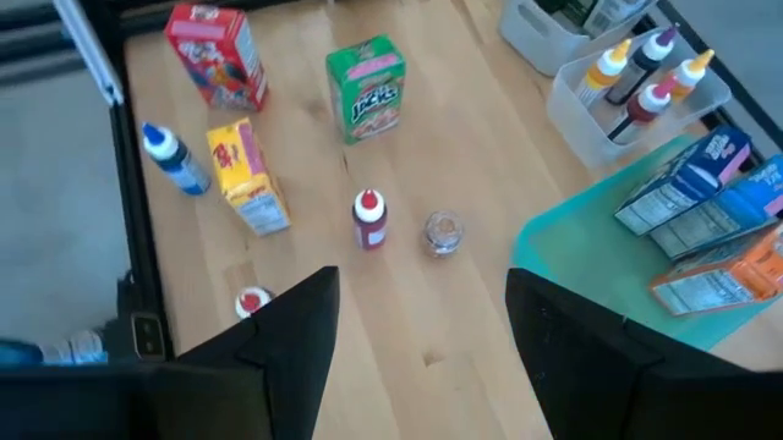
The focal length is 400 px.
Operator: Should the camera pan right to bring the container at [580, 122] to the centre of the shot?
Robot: yes
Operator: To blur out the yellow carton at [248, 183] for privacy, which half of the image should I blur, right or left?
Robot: left
